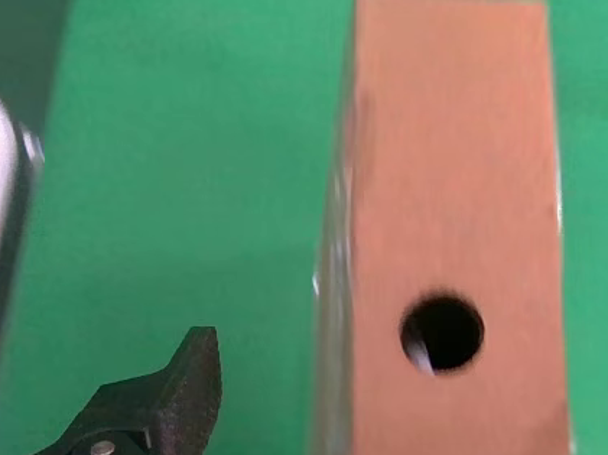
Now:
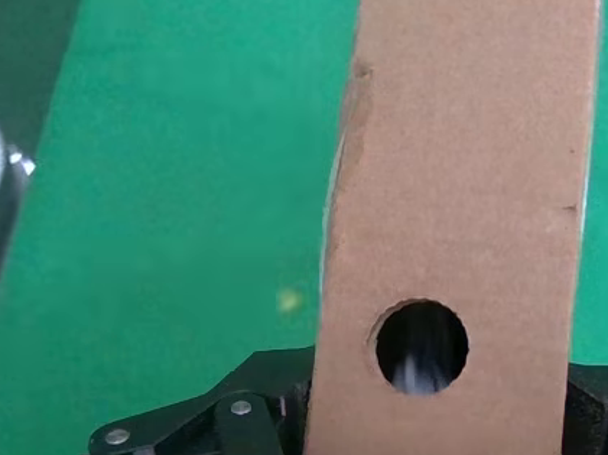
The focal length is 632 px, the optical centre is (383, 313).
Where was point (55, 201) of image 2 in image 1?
[65, 181]
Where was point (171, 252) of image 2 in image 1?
[194, 227]
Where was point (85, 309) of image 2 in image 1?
[110, 295]
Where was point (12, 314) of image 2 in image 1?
[33, 305]
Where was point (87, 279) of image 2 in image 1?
[108, 263]
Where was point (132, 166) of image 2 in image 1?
[146, 140]
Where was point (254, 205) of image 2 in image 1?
[279, 172]
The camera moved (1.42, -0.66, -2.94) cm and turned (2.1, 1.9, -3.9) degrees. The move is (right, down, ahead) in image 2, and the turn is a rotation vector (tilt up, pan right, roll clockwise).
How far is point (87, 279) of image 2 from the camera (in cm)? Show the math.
In image 1: (108, 263)
Lens distortion: small
With the camera's turn undone = (108, 263) rotated by (-2.1, -1.9, 3.9) degrees = (87, 266)
Disparity in y = 266 - 279 = -13 px
Pixels from centre = 266 - 313 = -47 px
Depth = (focal length × move down - pixels from centre × move ahead) / disparity = (632 × (-0.66) - (-47) × (-2.94)) / (-13) = (-417.12 - 138.18) / (-13) = -555.3 / (-13) = 42.7 cm
